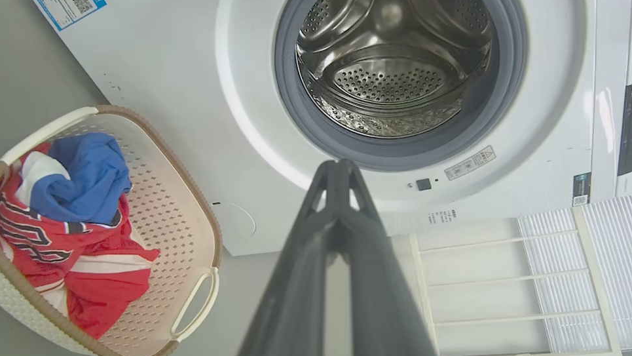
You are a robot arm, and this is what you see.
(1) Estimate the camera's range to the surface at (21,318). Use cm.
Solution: 37.7 cm
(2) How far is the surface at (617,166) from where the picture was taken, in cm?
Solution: 44.6 cm
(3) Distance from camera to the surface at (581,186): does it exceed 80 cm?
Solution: Nope
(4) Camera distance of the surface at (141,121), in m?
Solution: 0.453 m
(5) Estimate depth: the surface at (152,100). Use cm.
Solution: 52.7 cm
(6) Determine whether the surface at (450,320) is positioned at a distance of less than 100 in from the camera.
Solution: Yep
